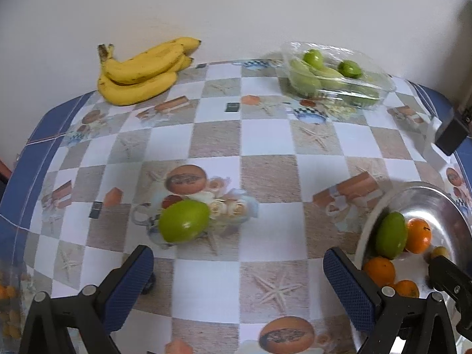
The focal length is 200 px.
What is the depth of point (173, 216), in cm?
17.8
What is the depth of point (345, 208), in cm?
20.0
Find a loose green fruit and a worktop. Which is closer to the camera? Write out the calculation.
Loose green fruit: at (185, 221), depth ≈ 17.7 cm
Worktop: at (266, 139), depth ≈ 25.0 cm
Depths: 17.7 < 25.0
Closer: loose green fruit
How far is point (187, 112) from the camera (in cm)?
28.9
